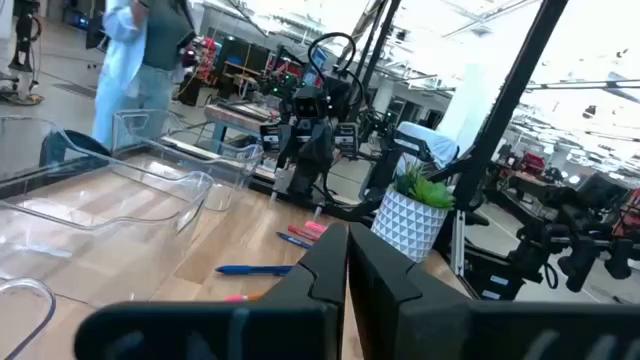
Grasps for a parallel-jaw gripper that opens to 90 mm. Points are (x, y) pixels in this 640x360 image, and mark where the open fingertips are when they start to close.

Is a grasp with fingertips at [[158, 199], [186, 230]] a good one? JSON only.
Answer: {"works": false, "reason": "off_balance"}

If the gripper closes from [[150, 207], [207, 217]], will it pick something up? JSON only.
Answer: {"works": true}

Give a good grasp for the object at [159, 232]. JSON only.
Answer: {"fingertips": [[139, 204], [202, 223]]}

